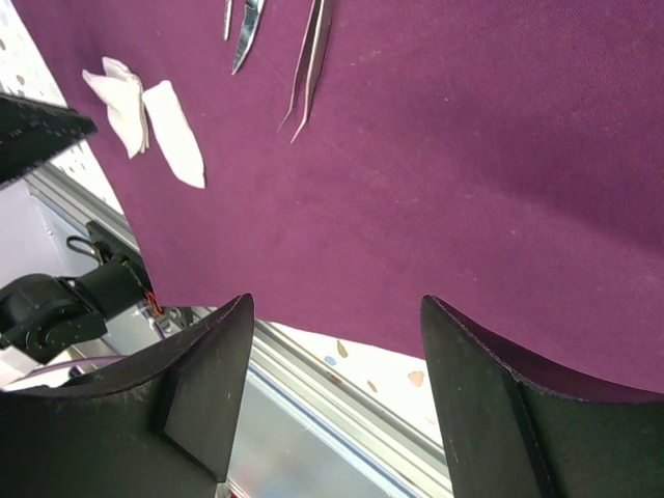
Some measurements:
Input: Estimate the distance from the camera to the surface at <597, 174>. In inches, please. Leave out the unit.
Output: 6.1
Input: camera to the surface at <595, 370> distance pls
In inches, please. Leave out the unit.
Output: 7.8
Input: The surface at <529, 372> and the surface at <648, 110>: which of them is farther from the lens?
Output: surface at <648, 110>
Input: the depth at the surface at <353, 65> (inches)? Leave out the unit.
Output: 7.7
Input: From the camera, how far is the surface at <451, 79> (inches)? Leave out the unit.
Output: 6.7
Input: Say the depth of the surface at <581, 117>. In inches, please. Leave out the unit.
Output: 5.9
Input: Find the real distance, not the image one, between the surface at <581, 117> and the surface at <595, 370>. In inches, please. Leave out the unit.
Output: 4.8
